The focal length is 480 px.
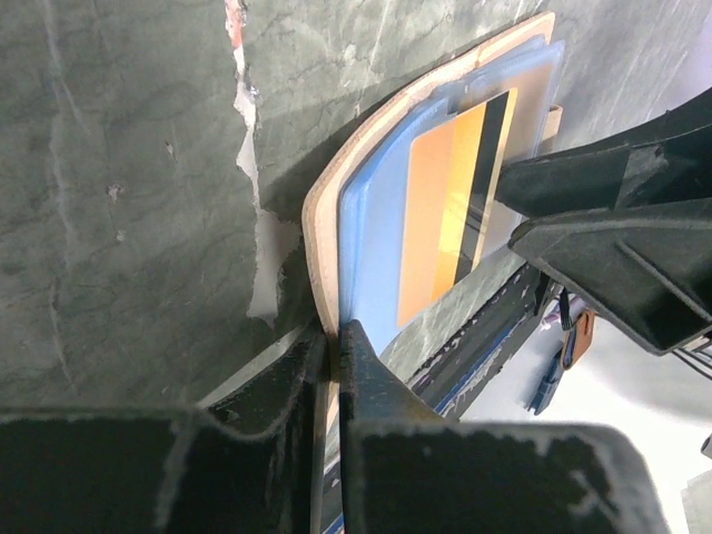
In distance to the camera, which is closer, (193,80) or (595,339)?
(193,80)

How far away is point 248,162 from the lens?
11.0 cm

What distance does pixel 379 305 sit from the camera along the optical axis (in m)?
0.165

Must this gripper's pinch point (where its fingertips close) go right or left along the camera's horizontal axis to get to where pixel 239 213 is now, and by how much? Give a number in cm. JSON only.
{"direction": "left", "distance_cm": 2.2}

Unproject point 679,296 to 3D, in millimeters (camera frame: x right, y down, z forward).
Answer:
(116, 11, 171)

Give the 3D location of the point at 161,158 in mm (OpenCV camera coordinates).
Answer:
(-38, -21, 93)

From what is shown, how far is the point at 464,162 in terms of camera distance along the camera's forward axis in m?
0.168

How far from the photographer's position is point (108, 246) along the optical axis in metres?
0.092

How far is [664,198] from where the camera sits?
20.0 centimetres

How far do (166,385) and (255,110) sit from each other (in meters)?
0.070

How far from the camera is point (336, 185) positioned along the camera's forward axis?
12.4cm

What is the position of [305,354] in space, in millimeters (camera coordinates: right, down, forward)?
(-12, 20, 110)

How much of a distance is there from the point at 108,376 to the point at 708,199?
0.603 feet

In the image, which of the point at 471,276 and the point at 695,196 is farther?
the point at 471,276

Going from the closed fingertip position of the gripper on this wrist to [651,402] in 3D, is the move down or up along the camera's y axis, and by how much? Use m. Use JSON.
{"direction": "down", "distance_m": 0.252}

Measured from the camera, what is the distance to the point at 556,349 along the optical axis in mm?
707

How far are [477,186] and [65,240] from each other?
14.1cm

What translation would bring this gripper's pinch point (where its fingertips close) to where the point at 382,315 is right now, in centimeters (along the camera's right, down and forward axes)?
(1.5, -0.1, 2.0)

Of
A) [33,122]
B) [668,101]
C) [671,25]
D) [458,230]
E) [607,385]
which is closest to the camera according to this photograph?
[33,122]

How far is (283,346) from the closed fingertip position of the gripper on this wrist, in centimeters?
1.9

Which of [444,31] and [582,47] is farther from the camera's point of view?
[582,47]

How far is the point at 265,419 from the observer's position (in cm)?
7.5

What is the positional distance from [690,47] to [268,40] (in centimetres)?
56.5

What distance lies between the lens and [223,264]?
117 mm

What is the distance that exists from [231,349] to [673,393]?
1.077 meters

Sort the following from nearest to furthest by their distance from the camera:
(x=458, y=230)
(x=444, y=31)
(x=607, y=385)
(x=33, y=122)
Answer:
(x=33, y=122) → (x=444, y=31) → (x=458, y=230) → (x=607, y=385)

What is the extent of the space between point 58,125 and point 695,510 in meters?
1.048
